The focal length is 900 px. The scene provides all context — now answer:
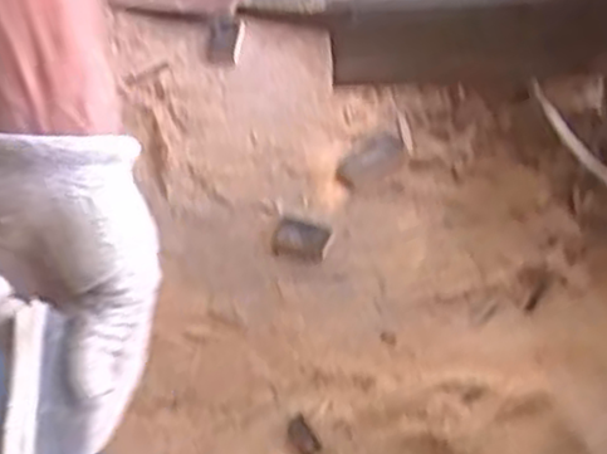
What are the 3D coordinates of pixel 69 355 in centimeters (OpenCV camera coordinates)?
(-11.0, 6.1, 45.0)

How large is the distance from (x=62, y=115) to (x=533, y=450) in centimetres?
78.1

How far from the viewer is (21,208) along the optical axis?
1.470 ft

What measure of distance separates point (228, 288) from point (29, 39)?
91.3 cm

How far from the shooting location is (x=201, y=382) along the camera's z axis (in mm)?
1256

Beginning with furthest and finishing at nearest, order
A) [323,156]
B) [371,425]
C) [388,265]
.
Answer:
[323,156], [388,265], [371,425]

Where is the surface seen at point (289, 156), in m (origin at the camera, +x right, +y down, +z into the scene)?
(-0.020, -0.114, 1.488)

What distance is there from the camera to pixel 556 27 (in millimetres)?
636

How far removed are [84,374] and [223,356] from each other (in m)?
0.837

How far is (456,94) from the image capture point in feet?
4.840

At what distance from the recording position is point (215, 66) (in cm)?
162.2

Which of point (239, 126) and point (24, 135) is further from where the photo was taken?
point (239, 126)

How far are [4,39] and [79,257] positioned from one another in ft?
0.351

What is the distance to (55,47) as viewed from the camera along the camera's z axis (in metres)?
0.451

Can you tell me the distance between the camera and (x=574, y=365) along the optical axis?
1131 mm

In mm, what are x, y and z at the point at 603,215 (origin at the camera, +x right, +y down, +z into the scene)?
(442, -17, 1289)

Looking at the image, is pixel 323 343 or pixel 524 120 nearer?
pixel 323 343

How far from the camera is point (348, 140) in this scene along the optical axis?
4.911ft

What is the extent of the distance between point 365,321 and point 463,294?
14.8cm

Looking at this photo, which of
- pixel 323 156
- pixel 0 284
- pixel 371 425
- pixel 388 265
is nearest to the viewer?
pixel 0 284

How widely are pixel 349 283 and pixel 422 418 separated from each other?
248 millimetres

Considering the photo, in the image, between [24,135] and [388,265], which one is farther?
[388,265]

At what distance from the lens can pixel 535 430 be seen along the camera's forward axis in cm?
106.6
